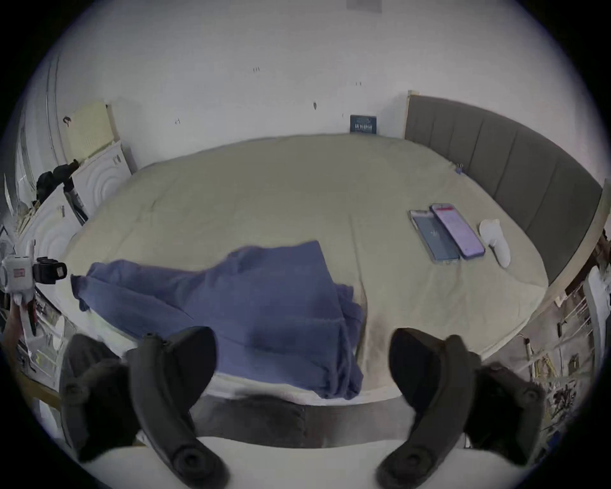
Is the point at (426, 342) more remote from the camera than the point at (227, 326)?
=> no
How far does the point at (356, 112) lie from the point of view of this shot in m? Leave out the unit.
=> 0.916
If I'm looking through this camera, how far away is the point at (364, 106) in m? Leave out the unit.
=> 0.884
Looking at this photo, what's the depth of the point at (305, 92) in m? Leave out the unit.
=> 0.837
the point at (324, 209) further from lens than the point at (195, 322)
=> yes
